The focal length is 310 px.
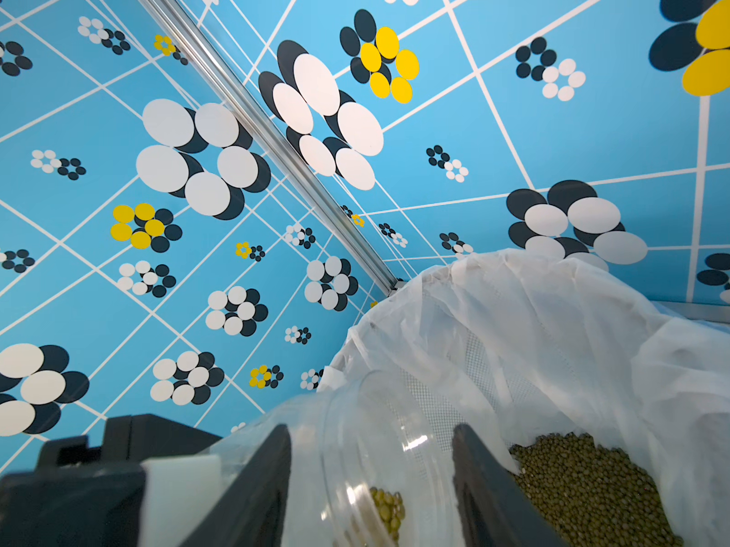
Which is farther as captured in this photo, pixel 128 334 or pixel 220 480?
pixel 128 334

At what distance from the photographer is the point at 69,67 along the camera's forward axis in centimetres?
45.5

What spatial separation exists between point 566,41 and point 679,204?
0.670 feet

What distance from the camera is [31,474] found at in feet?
0.203

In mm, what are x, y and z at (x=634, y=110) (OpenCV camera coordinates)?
(258, -146, 290)

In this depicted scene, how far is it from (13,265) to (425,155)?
611 mm

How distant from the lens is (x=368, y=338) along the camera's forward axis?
283mm

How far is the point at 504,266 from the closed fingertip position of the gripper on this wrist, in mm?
172

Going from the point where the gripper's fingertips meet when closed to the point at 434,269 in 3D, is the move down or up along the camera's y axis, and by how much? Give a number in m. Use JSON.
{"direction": "up", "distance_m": 0.053}

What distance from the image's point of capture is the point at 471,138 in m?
0.400

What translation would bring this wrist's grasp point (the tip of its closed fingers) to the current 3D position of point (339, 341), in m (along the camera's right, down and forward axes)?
(-0.061, 0.104, 0.653)

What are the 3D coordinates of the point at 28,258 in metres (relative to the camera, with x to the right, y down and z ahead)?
(-0.487, -0.021, 0.439)

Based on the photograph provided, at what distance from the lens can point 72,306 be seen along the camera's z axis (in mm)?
469

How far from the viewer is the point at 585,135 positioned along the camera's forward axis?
32.7cm

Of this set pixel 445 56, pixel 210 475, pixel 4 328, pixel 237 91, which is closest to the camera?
pixel 210 475

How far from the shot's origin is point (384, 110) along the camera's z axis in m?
0.440

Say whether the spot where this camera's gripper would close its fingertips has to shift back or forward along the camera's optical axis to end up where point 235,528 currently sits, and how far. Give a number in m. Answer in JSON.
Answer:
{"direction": "back", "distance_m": 0.035}

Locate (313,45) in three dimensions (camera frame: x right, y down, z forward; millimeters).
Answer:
(-74, -305, 431)

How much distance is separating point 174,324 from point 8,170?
29.8 centimetres

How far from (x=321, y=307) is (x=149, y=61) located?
531 millimetres

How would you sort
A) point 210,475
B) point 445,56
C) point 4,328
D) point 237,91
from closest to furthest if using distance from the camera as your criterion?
point 210,475, point 445,56, point 4,328, point 237,91

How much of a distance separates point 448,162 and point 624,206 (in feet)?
0.710

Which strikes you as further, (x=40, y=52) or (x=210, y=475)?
(x=40, y=52)

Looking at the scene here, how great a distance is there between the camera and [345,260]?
2.459 feet

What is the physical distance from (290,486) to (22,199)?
0.570 meters

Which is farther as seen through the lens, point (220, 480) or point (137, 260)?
point (137, 260)

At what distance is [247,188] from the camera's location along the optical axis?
608mm
